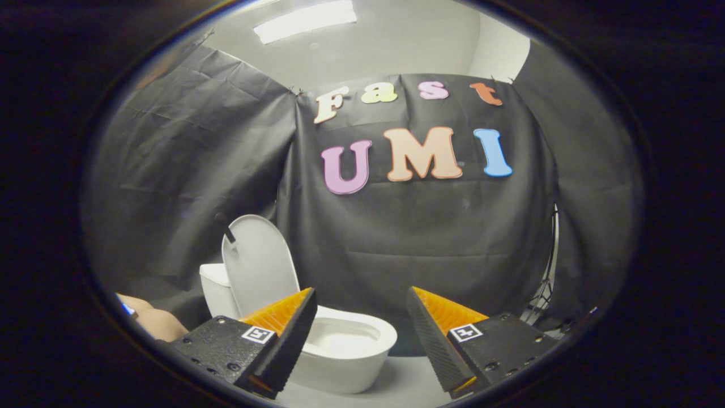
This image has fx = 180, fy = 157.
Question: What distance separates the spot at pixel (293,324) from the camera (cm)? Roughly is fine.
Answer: about 8 centimeters

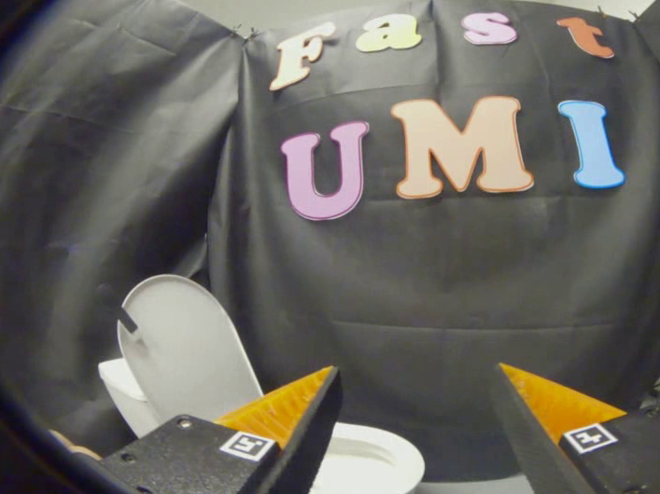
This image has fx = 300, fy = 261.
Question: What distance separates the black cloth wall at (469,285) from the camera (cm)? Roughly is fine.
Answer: about 54 centimeters

